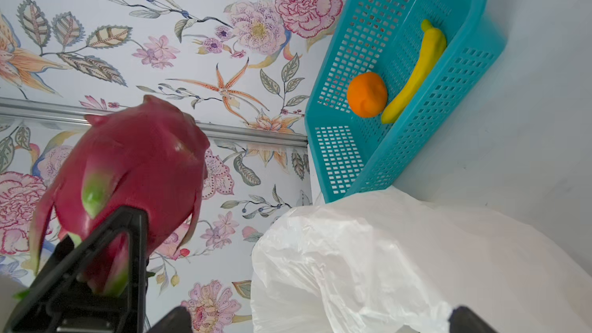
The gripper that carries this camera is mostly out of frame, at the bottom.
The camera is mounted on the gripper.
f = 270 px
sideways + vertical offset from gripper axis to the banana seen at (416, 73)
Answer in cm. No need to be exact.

Right 15 cm / up 3 cm

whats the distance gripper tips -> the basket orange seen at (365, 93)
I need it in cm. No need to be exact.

41 cm

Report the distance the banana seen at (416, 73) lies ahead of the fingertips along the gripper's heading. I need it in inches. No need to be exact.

13 in

